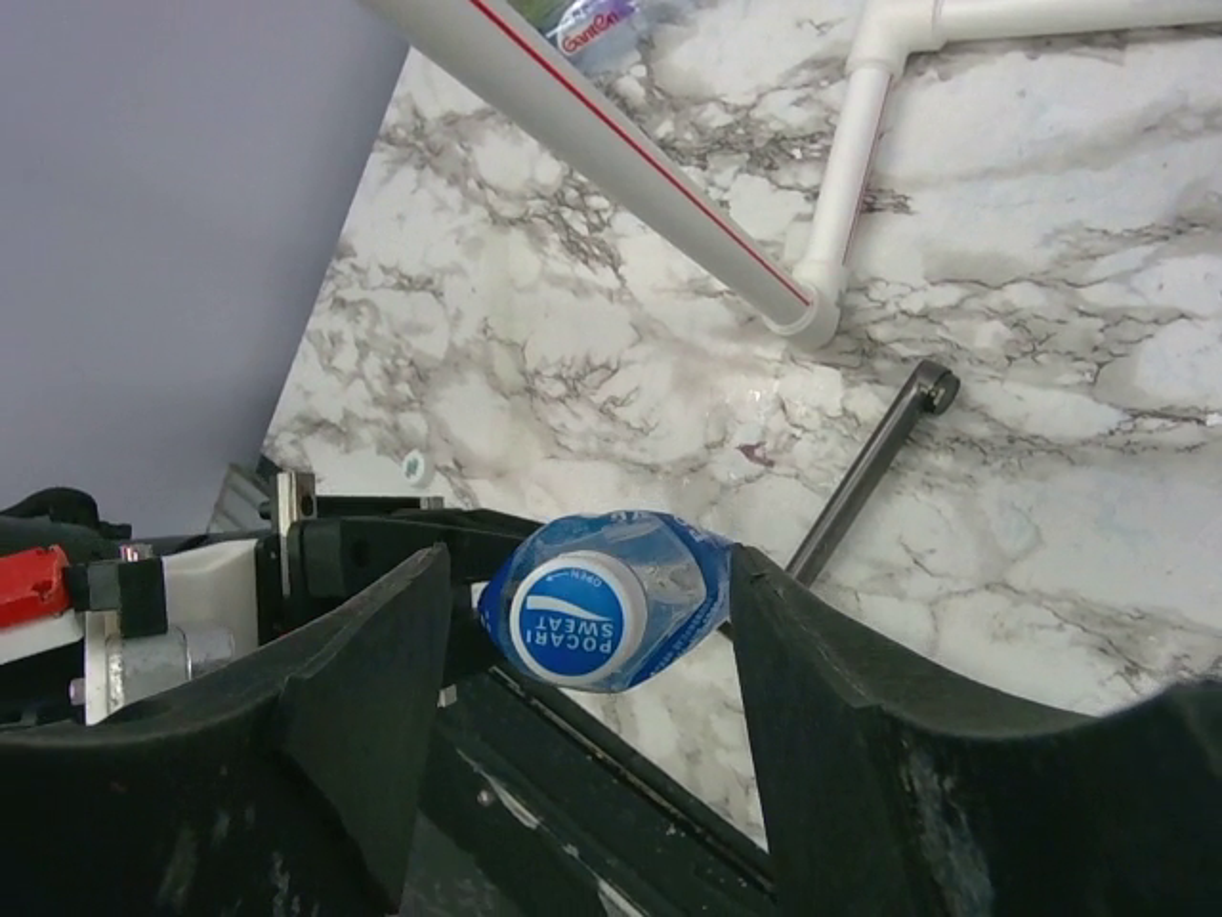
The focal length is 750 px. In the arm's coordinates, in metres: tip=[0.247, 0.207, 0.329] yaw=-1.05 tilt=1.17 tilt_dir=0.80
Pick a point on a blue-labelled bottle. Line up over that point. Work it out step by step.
Blue-labelled bottle: at (600, 600)
Spot straight below the gripper: (928, 600)
Offset right in the image ≈ -0.012 m
Offset up in the image ≈ -0.007 m
Image right, in the arm's axes = (cos(yaw), sin(yaw)) = (cos(-1.05), sin(-1.05)) = (0.498, -0.867)
Image up, in the arm's axes = (-sin(yaw), cos(yaw)) = (0.867, 0.498)
Move = offset right × image right + offset up × image up = -0.012 × (0.498, -0.867) + (-0.007) × (0.867, 0.498) = (-0.012, 0.007) m
Goal = tip + move = (0.247, 0.207) + (-0.012, 0.007) = (0.235, 0.214) m
Distance to move = √((-0.012)² + 0.007²) = 0.014 m
Lined up already (within 0.02 m)? 0.014 < 0.02, so yes
